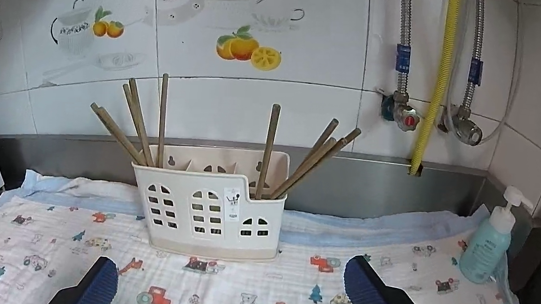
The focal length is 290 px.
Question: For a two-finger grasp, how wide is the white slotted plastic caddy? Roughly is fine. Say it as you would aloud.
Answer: Nineteen centimetres

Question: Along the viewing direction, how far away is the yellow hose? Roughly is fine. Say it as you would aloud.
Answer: Thirty-one centimetres

